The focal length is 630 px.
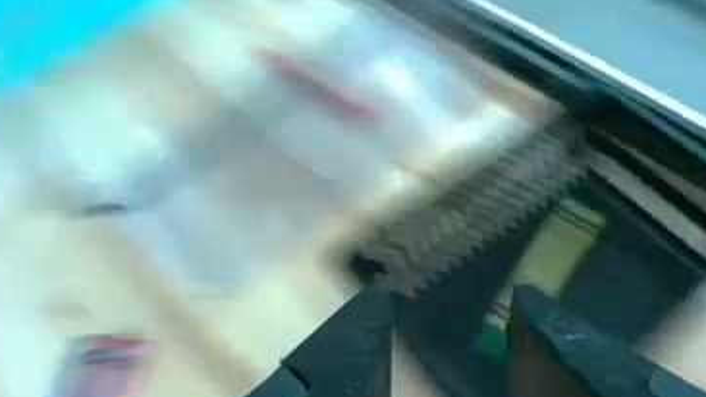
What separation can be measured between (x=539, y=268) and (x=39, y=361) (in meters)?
0.255

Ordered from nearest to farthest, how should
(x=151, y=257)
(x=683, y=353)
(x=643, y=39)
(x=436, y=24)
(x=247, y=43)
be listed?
(x=683, y=353), (x=151, y=257), (x=436, y=24), (x=247, y=43), (x=643, y=39)

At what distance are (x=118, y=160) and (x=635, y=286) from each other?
30.6cm

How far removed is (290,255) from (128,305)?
0.088 meters

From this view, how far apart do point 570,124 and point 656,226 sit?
6.6cm

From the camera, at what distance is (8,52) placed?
43.4cm

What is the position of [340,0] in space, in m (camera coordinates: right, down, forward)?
(-0.008, -0.140, 0.452)

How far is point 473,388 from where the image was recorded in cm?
27.1

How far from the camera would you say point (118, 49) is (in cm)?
46.4

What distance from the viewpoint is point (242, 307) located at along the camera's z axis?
32.3 centimetres

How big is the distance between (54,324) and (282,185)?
0.140 metres

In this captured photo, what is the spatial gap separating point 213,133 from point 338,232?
0.375ft

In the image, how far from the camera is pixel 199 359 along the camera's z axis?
311 mm

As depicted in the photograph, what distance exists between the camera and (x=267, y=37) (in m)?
0.442

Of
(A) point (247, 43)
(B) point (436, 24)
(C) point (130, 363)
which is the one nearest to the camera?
(C) point (130, 363)

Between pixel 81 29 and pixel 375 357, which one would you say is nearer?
pixel 375 357

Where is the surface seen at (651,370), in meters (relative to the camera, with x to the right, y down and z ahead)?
(0.036, 0.021, 0.072)

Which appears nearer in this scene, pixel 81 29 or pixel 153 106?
pixel 153 106

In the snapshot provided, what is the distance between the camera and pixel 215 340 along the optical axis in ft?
1.034

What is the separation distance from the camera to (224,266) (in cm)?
33.9

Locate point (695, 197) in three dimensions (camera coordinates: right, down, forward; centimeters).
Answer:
(15.3, -0.1, 27.0)

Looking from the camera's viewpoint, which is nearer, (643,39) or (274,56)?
(274,56)

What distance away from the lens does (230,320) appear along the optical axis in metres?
0.320
